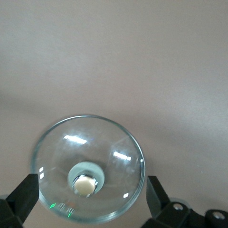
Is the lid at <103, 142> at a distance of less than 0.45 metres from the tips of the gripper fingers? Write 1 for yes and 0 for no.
1
